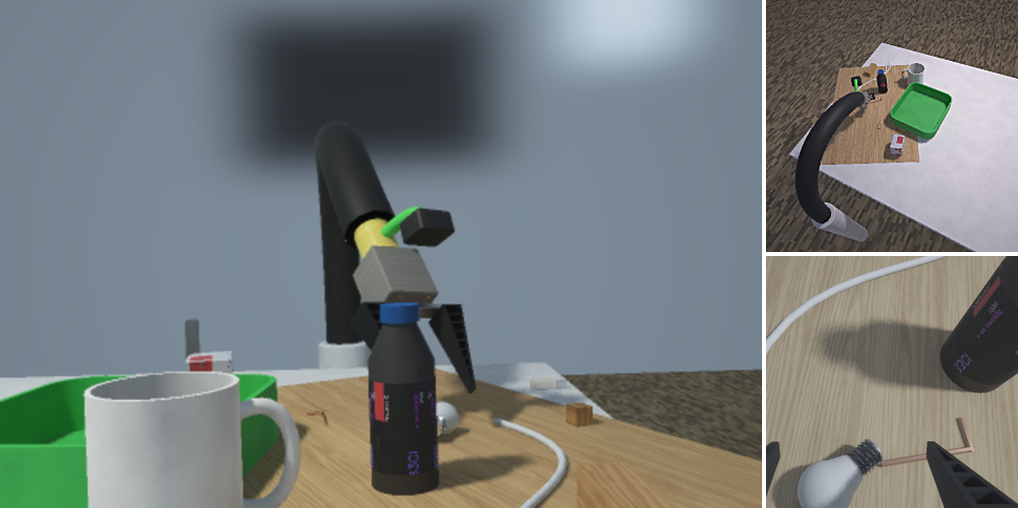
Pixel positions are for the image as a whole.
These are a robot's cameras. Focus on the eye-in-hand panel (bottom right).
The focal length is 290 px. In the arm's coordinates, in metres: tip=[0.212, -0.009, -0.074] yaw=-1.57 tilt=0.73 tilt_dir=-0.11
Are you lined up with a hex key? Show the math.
Hex key: at (922, 456)
Where the gripper would land if lowered straight down: (849, 457)
Error right in the picture ≈ 0.048 m
Error up in the picture ≈ 0.004 m
Picture right, in the arm's axes = (cos(yaw), sin(yaw)) = (cos(-1.57), sin(-1.57)) = (0.001, -1.000)
Picture up, in the arm's axes = (-sin(yaw), cos(yaw)) = (1.000, 0.001)
Move = error right × picture right + error up × picture up = 0.048 × (0.001, -1.000) + 0.004 × (1.000, 0.001) = (0.004, -0.048) m
New position = tip + move = (0.212, -0.009) + (0.004, -0.048) = (0.216, -0.057) m
Length of the move = √(0.004² + (-0.048)²) = 0.048 m
Lined up (within 0.02 m)? 0.048 ≥ 0.02, so no
